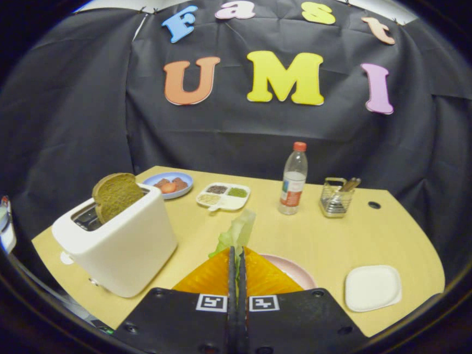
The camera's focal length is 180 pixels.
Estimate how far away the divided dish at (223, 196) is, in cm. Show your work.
Real size ≈ 17.3 cm
Opposite edges: (197, 196), (249, 196)
Size in the image = 249 - 197 = 52 px
Distance from the camera = focal length · real size / size in the image = 180 · 17.3 / 52 = 59.9 cm
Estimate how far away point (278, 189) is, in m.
0.666
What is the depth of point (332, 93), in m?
0.670
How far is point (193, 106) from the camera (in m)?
0.800
